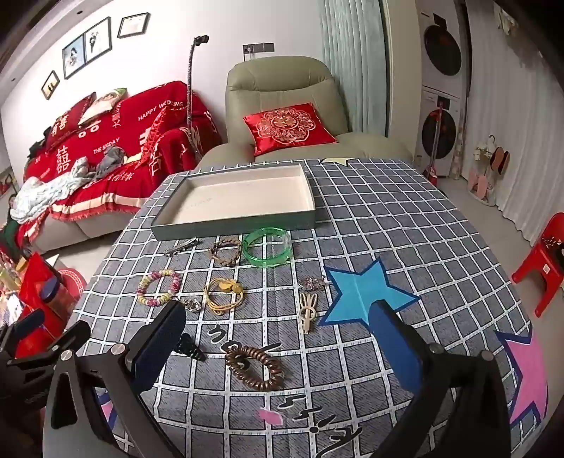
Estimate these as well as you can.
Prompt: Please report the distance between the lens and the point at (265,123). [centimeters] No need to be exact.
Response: 103

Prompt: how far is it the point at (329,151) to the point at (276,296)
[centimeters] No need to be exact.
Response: 81

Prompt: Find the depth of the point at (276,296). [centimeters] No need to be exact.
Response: 26

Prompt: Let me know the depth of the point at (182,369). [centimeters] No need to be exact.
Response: 19

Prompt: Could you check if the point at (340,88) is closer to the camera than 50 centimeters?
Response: No

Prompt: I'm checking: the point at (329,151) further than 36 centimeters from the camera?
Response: Yes

